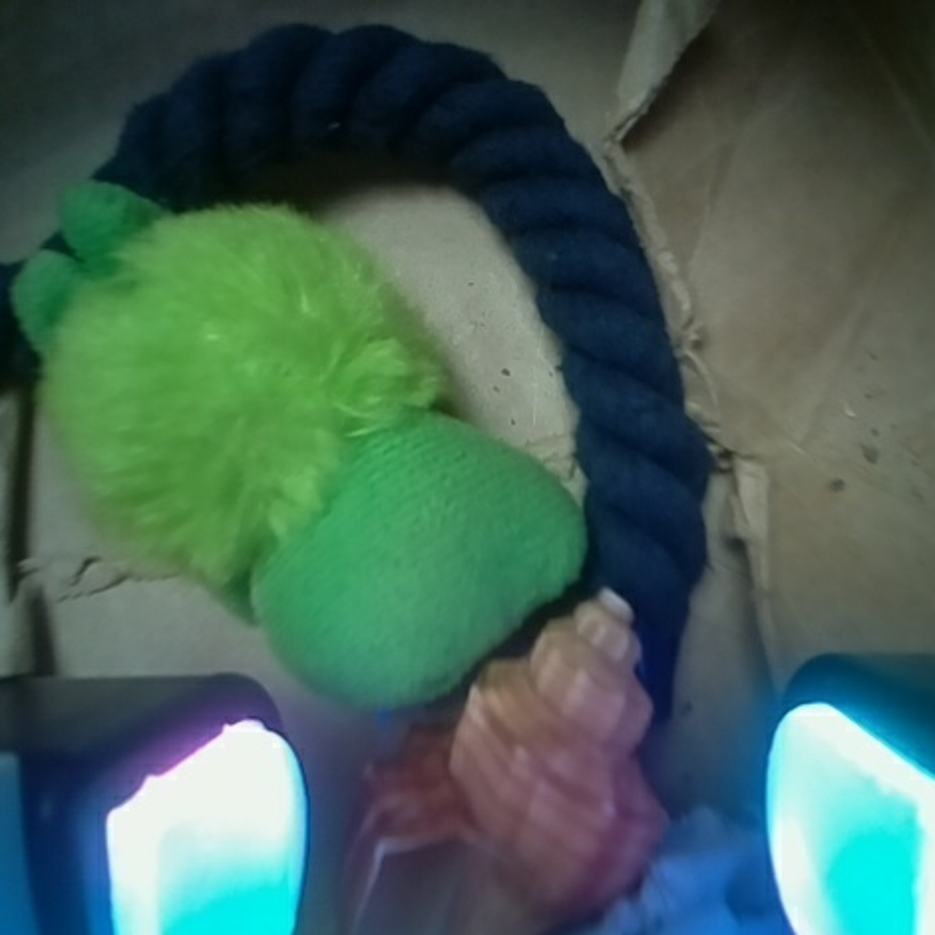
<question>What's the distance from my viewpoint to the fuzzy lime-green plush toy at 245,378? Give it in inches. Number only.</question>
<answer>2.6</answer>
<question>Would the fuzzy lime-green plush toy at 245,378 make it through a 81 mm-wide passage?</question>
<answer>yes</answer>
